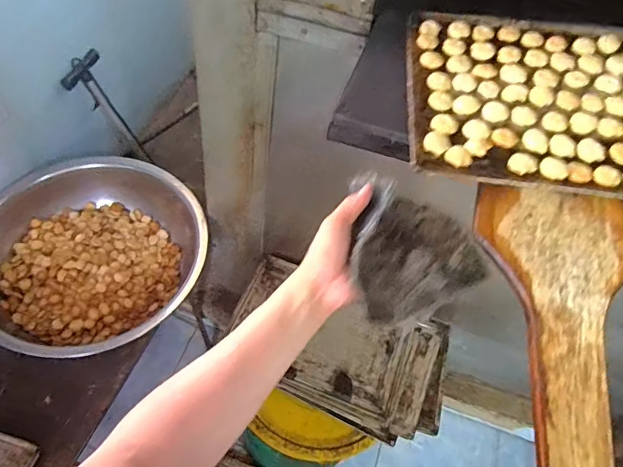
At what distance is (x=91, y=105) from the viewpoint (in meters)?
1.61

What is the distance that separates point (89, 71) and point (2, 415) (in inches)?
43.60

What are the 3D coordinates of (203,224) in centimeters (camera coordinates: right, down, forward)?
(-30.5, -2.1, 129.8)

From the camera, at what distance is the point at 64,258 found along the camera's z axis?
131.2 centimetres

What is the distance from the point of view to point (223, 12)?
2.918 feet

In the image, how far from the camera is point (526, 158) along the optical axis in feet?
2.05

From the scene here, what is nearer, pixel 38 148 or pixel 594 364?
pixel 594 364

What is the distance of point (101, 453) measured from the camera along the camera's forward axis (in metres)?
0.36

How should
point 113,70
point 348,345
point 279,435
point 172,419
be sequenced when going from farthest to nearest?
point 113,70 → point 348,345 → point 279,435 → point 172,419

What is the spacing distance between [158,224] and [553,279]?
1221 millimetres

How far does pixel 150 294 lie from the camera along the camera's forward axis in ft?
4.30

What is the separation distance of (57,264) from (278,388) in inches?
28.82

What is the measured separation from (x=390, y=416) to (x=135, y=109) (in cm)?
143.5

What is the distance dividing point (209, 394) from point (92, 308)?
37.93 inches

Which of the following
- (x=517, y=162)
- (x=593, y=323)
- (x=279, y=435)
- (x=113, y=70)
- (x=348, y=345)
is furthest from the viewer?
(x=113, y=70)

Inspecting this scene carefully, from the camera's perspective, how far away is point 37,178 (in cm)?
139.5

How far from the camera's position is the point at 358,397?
117.1 cm

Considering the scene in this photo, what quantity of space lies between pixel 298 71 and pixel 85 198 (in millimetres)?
886

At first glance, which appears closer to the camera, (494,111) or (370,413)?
(494,111)

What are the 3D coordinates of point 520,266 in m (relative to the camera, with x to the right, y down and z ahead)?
(0.233, 0.039, 0.549)

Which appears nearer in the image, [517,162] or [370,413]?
[517,162]

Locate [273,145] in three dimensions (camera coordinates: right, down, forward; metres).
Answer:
(-0.091, -0.197, 1.096)

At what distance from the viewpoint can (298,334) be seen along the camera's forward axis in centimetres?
48.4
